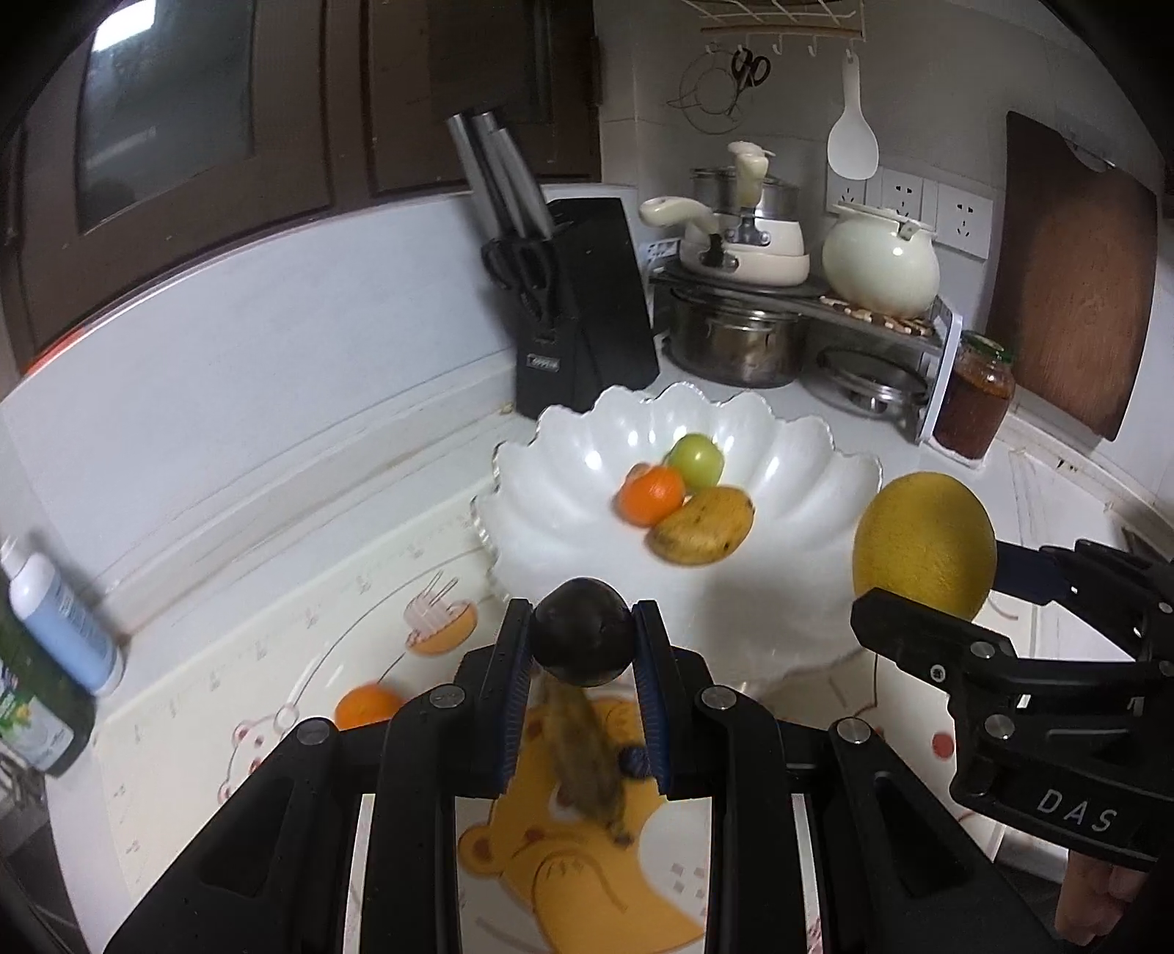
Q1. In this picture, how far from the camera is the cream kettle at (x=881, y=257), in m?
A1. roughly 0.372 m

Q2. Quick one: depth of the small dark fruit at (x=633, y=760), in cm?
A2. roughly 19.4 cm

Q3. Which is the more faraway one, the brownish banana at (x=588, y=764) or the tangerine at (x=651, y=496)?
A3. the tangerine

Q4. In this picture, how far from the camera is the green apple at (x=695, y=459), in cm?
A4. roughly 33.4 cm

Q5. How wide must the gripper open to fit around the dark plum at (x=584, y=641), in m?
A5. roughly 0.028 m

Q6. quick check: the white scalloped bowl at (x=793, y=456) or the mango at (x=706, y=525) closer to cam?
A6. the mango

